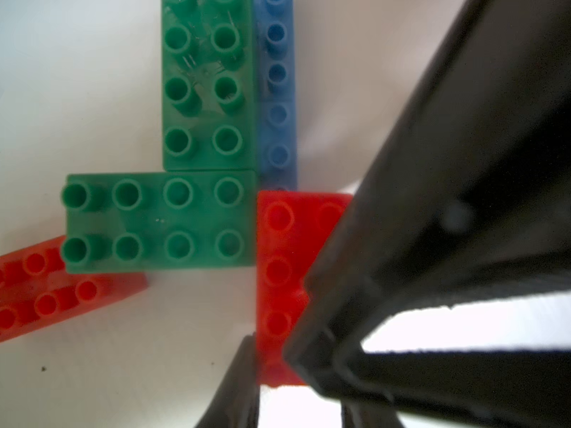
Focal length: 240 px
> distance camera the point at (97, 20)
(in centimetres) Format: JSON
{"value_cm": 12.3}
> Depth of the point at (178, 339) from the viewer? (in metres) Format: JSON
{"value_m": 0.121}
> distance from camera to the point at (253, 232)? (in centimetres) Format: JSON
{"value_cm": 8.9}
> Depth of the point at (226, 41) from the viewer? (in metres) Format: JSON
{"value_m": 0.089}
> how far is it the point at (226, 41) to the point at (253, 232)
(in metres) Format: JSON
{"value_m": 0.067}
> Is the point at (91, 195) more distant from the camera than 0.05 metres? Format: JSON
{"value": true}
